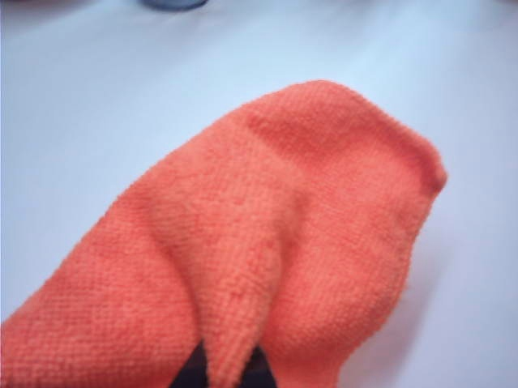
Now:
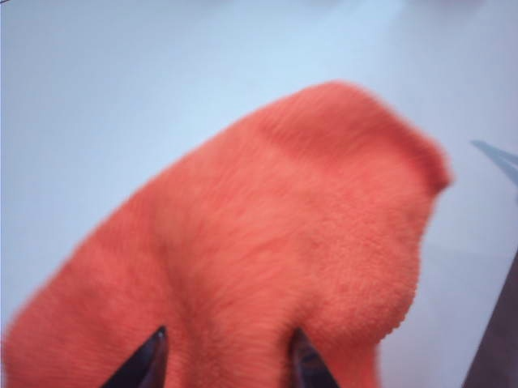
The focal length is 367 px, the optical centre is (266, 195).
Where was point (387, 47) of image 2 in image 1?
[464, 104]
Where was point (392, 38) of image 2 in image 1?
[468, 87]
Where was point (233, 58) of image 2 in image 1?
hidden
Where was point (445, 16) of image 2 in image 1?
out of view
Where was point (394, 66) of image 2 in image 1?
[485, 138]
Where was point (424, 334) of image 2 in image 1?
out of view
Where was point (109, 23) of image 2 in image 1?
out of view
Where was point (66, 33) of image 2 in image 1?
out of view
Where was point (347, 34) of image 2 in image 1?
[391, 87]
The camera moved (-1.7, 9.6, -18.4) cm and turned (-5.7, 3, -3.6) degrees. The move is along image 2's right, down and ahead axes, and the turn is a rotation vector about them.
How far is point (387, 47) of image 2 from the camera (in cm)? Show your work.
Same point in image 1: (464, 104)
Lens distortion: small
With the camera's turn undone = (464, 104) rotated by (5.7, -3, 3.6) degrees = (451, 79)
Disparity in x = 451 - 387 = 64 px
Pixels from centre = 451 - 266 = 185 px
Depth = (focal length * move right - pixels from centre * move ahead) / disparity = (367 * (-1.7) - 185 * (-18.4)) / 64 = (-623.9 - (-3404)) / 64 = 2780.1 / 64 = 43.4 cm
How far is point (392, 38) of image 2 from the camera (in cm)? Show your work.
Same point in image 1: (468, 87)
Lens distortion: small
With the camera's turn undone = (468, 87) rotated by (5.7, -3, 3.6) degrees = (457, 62)
Disparity in x = 457 - 392 = 65 px
Pixels from centre = 457 - 266 = 191 px
Depth = (focal length * move right - pixels from centre * move ahead) / disparity = (367 * (-1.7) - 191 * (-18.4)) / 65 = (-623.9 - (-3514.4)) / 65 = 2890.5 / 65 = 44.5 cm
